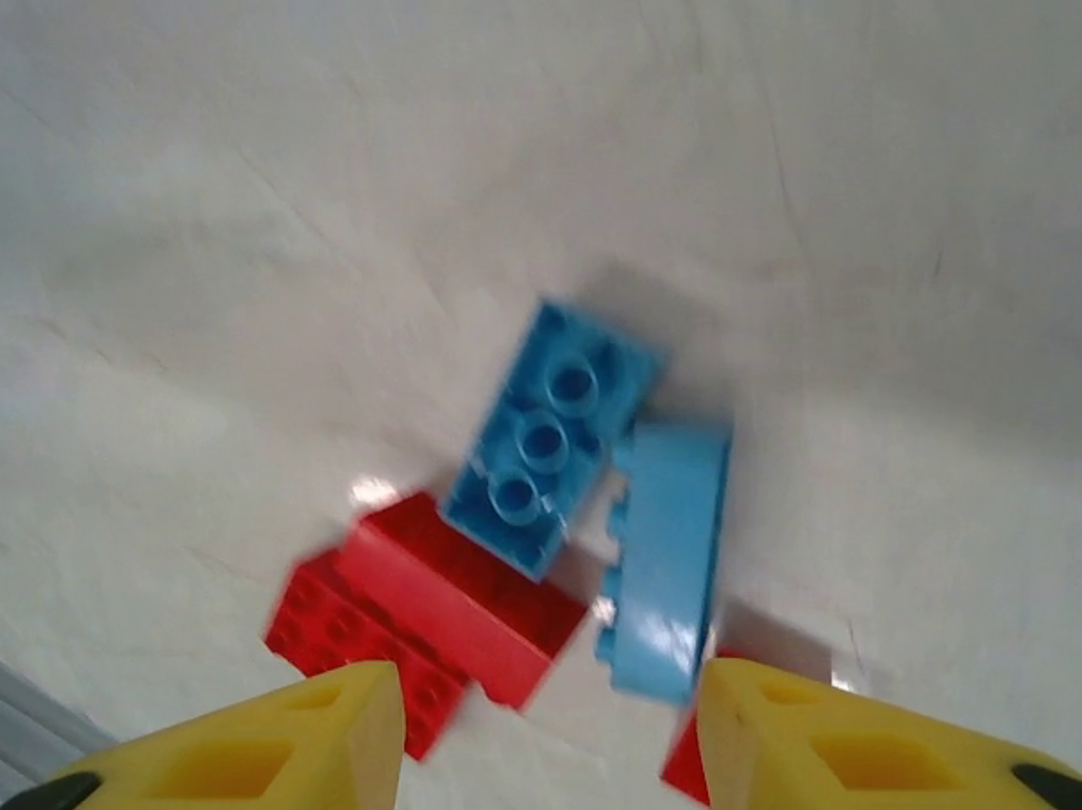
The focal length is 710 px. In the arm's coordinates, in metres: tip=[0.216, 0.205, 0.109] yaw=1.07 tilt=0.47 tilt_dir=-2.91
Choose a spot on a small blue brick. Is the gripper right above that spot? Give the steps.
Small blue brick: pixel (574, 385)
Where the gripper would land: (645, 553)
Gap right in the picture: about -0.018 m
Gap up in the picture: about 0.038 m
Picture right, in the arm's axes = (cos(yaw), sin(yaw)) = (cos(1.07), sin(1.07)) = (0.480, 0.877)
Picture up, in the arm's axes = (-sin(yaw), cos(yaw)) = (-0.877, 0.480)
Move = gap right * picture right + gap up * picture up = -0.018 * (0.480, 0.877) + 0.038 * (-0.877, 0.480) = (-0.042, 0.002) m
Target = tip + move = (0.216, 0.205) + (-0.042, 0.002) = (0.174, 0.207) m
Distance to move = sqrt((-0.042)^2 + 0.002^2) = 0.042 m
Lined up (within 0.02 m)? 0.042 >= 0.02, so no
